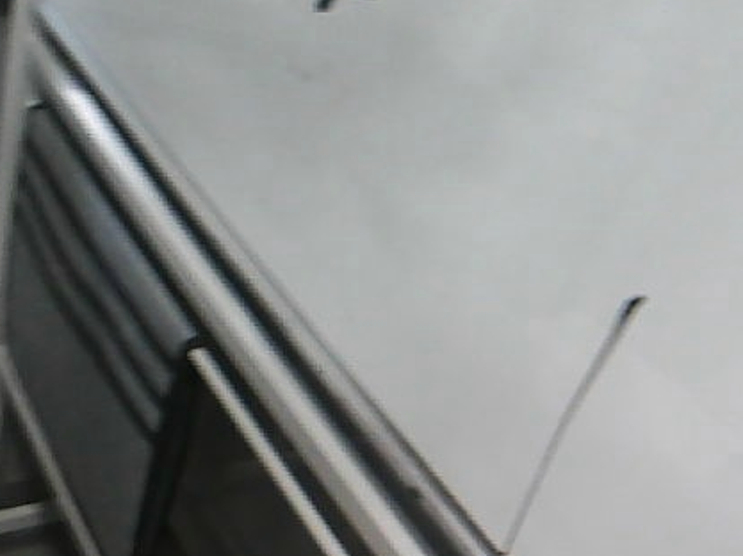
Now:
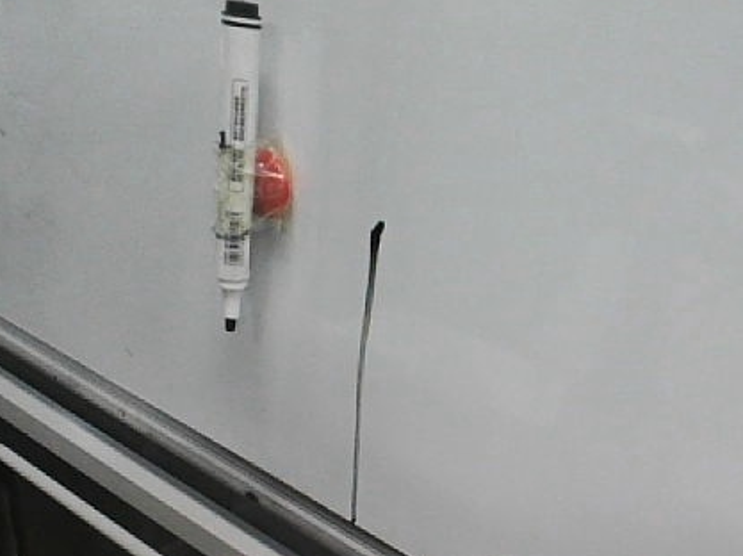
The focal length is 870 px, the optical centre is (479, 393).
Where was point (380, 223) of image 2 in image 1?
[641, 297]
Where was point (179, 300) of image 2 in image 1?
[411, 291]
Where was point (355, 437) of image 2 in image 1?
[536, 482]
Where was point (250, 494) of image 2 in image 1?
[413, 490]
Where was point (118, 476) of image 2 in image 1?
[298, 423]
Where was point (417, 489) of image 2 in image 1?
out of view
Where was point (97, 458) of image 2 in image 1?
[284, 400]
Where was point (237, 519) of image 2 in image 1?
[392, 504]
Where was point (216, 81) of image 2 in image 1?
[523, 107]
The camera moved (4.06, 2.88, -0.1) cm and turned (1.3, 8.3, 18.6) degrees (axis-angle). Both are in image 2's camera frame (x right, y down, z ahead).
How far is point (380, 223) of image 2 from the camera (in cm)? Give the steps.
Match in image 1: (641, 297)
Lens distortion: small
Without the rotation = (641, 297) rotated by (-1.3, -8.3, -18.6) degrees = (480, 292)
Disparity in x = 480 - 380 = 100 px
Pixels from centre = 480 - 479 = 1 px
Depth = (focal length * move right - pixels from centre * move ahead) / disparity = (870 * 4.06 - 1 * (-0.1)) / 100 = (3532.2 - (-0.1)) / 100 = 3532.3 / 100 = 35.3 cm
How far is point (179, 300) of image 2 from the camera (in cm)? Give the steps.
Match in image 1: (411, 291)
Lens distortion: small
Without the rotation = (411, 291) rotated by (-1.3, -8.3, -18.6) degrees = (258, 357)
Disparity in x = 258 - 179 = 79 px
Pixels from centre = 258 - 479 = -221 px
Depth = (focal length * move right - pixels from centre * move ahead) / disparity = (870 * 4.06 - (-221) * (-0.1)) / 79 = (3532.2 - 22.1) / 79 = 3510.1 / 79 = 44.4 cm
